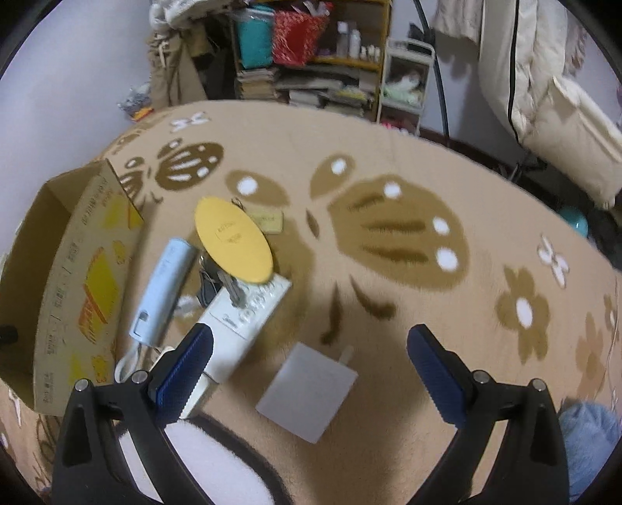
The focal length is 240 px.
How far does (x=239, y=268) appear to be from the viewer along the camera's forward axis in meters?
0.197

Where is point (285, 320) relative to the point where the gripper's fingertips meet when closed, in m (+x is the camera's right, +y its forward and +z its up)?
(-0.022, 0.070, -0.017)

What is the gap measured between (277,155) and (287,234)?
137mm

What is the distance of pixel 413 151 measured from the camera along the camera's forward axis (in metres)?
0.333

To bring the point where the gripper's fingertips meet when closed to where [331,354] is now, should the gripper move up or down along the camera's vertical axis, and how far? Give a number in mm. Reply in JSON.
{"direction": "down", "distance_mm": 42}

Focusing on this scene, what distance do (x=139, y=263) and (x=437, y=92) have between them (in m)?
1.348

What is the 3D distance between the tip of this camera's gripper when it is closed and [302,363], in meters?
0.048

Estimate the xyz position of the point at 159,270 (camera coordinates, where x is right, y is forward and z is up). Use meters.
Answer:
(-0.143, 0.196, -0.012)

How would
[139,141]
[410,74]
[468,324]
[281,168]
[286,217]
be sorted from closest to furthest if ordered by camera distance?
[468,324], [286,217], [281,168], [139,141], [410,74]

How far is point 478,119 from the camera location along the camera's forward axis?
86.1 cm

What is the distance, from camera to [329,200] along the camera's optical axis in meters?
0.267

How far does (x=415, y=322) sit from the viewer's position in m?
0.192

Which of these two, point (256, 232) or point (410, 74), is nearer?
point (256, 232)

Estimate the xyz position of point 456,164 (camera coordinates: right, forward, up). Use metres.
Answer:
(0.247, 0.326, 0.158)

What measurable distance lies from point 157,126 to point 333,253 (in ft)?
1.689

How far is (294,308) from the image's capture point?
20.6cm

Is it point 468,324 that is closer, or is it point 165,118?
point 468,324

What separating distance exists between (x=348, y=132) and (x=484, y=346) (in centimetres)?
35.9

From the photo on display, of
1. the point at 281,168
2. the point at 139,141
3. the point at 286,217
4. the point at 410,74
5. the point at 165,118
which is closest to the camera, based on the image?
the point at 286,217

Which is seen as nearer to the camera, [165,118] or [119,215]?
[119,215]

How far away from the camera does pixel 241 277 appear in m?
0.192

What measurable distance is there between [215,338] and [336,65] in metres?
1.109

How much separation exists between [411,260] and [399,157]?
183 mm

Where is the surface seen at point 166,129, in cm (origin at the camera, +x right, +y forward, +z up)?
(-30.3, 38.7, 27.2)

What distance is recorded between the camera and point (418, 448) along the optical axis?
5.24 inches

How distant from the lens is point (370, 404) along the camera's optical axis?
0.521 ft

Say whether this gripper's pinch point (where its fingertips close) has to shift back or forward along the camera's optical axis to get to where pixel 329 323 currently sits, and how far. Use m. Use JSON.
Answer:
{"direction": "forward", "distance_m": 0.068}
